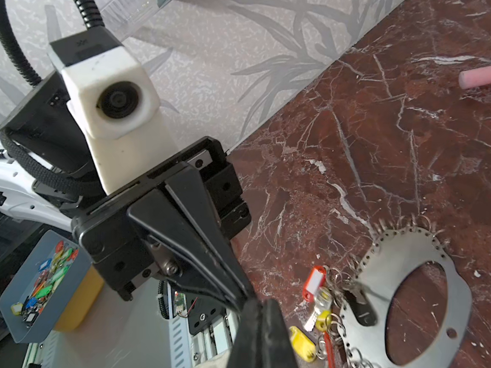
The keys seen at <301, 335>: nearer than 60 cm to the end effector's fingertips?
yep
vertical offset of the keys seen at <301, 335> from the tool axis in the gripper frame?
down 28.8 cm
